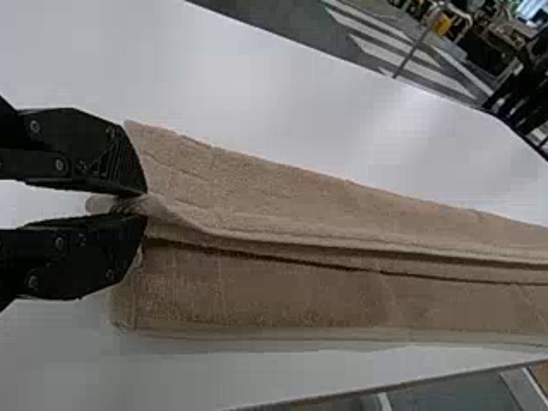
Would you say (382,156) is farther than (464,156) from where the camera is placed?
No

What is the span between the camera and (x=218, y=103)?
410 millimetres

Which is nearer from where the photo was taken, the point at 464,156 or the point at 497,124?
the point at 464,156

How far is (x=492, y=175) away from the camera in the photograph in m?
0.64

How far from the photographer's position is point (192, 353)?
208 mm

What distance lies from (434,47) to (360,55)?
3.86m

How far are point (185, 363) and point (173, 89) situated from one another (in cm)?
28.7

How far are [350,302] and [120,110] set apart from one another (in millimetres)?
253

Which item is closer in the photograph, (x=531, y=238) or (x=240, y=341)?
(x=240, y=341)

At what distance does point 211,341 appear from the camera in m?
0.22

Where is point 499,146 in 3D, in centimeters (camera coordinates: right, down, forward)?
(48.6, -12.8, 79.8)

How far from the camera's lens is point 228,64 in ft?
1.62

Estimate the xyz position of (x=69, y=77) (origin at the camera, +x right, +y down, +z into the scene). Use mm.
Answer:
(-182, -114, 325)

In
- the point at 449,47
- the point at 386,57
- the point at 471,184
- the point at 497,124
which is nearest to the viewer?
the point at 471,184

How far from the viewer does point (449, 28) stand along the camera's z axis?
7.81 m

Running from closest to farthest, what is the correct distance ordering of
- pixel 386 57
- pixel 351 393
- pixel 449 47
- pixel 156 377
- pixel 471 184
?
pixel 156 377, pixel 351 393, pixel 471 184, pixel 386 57, pixel 449 47

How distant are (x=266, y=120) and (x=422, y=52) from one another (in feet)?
22.49

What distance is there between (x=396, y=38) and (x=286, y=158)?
6609 mm

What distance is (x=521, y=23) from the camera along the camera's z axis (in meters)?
7.71

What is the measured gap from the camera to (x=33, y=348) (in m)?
0.18

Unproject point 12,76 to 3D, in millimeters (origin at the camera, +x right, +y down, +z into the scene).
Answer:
(-211, -104, 294)

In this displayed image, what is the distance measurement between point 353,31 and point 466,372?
17.901 feet

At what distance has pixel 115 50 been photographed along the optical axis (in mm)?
393
